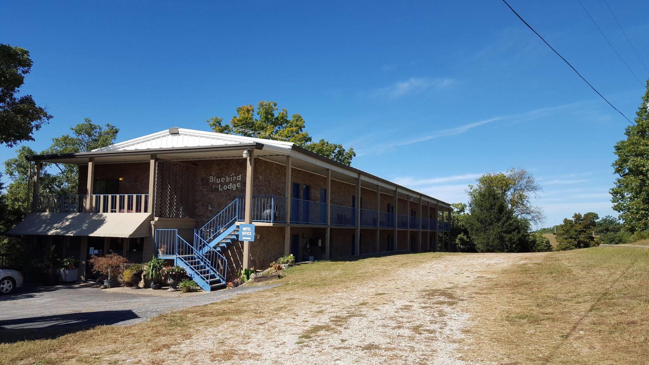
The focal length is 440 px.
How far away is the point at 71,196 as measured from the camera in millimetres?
20109

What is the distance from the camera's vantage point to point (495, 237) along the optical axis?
38.5m

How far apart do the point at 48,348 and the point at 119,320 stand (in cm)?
247

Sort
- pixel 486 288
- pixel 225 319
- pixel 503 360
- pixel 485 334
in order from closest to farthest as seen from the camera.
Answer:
pixel 503 360, pixel 485 334, pixel 225 319, pixel 486 288

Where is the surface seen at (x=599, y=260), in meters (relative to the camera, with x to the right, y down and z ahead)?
(10.11, 2.87, 16.33)

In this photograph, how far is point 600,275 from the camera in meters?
13.2

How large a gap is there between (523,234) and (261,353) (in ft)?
123

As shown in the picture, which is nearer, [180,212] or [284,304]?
[284,304]

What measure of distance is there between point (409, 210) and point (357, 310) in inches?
1142

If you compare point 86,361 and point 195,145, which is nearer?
point 86,361

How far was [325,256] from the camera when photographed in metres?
21.5

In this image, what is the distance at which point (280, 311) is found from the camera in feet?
34.1

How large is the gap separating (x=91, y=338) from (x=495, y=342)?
23.6 feet

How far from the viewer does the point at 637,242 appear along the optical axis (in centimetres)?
2798

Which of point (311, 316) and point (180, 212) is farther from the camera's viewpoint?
point (180, 212)

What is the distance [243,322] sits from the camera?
938 cm

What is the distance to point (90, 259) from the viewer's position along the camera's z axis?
679 inches

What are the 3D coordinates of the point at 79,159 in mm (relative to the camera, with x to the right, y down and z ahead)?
(-11077, -1049, 20078)

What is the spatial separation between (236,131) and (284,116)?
189 inches

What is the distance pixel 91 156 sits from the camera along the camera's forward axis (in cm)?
1919

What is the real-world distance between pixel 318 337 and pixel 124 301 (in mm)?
7939

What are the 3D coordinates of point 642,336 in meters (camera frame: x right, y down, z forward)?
(5.10, 2.48, 7.13)

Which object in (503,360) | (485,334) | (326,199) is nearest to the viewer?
(503,360)
